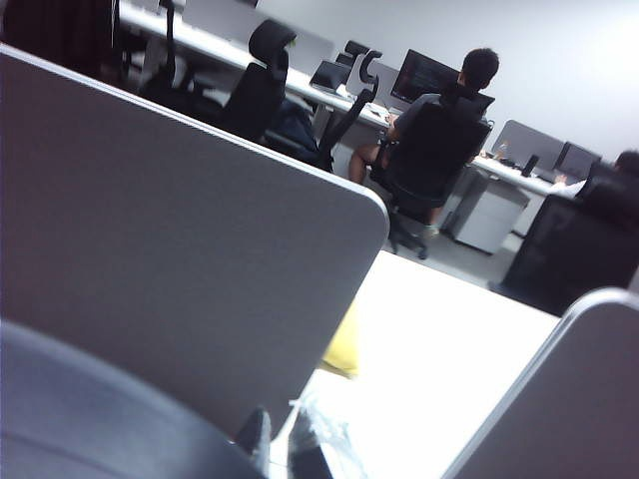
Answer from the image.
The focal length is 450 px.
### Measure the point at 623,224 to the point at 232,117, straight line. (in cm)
158.5

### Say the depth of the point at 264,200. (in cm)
38.2

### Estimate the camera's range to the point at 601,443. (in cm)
47.5

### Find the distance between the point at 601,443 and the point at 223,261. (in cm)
43.2

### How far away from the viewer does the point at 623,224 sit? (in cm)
180.4

